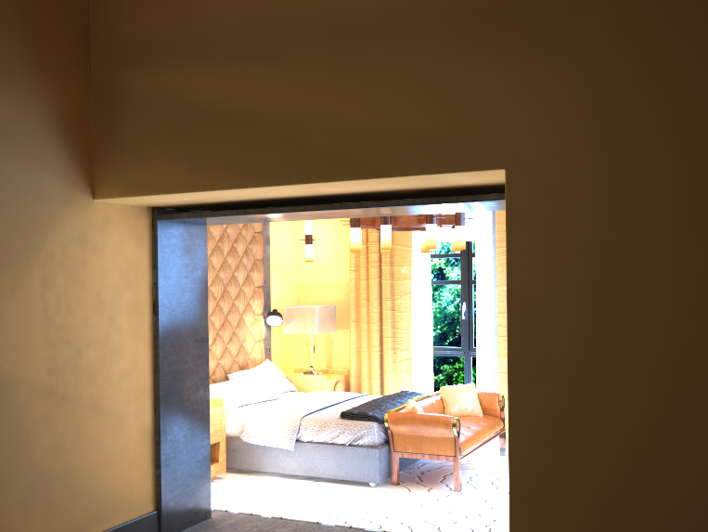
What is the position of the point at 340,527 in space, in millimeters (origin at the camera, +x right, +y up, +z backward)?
(-96, -1800, -5609)

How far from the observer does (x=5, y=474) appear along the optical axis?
4222mm

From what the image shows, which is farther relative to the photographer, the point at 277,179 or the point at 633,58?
the point at 277,179

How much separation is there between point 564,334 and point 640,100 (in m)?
1.07

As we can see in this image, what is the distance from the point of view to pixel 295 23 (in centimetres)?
435

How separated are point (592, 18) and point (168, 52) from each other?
2.32 meters

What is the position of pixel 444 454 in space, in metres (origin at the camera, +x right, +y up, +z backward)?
(0.73, -1.51, -6.58)

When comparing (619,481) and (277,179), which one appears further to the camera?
(277,179)

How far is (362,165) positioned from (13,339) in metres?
2.06

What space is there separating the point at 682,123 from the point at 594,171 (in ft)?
1.32

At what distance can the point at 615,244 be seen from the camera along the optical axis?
367 centimetres

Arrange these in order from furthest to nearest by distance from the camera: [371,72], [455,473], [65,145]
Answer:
[455,473] → [65,145] → [371,72]

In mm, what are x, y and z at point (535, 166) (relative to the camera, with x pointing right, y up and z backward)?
(832, 454, -3823)

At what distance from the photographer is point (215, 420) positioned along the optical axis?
692 centimetres

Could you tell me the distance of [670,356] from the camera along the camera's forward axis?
11.7 feet

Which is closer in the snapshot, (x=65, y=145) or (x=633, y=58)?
(x=633, y=58)

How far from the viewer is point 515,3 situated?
3876mm

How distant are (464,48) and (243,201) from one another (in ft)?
5.82

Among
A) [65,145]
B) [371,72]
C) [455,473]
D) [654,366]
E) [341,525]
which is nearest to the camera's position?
[654,366]

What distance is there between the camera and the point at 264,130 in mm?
4415

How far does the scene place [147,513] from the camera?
5.26 meters

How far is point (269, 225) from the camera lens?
29.9ft

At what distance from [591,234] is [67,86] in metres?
3.03
